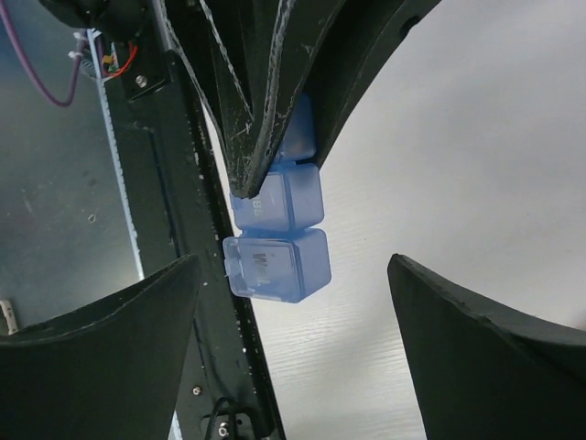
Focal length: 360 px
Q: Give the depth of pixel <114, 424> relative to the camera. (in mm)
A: 82 millimeters
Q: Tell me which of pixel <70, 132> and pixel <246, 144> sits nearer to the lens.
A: pixel <246, 144>
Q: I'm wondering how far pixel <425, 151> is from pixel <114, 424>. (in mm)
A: 336 millimeters
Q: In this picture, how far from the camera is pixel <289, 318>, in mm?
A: 396 millimeters
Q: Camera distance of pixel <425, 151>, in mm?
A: 350 millimeters
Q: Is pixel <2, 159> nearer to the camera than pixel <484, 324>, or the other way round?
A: pixel <484, 324>
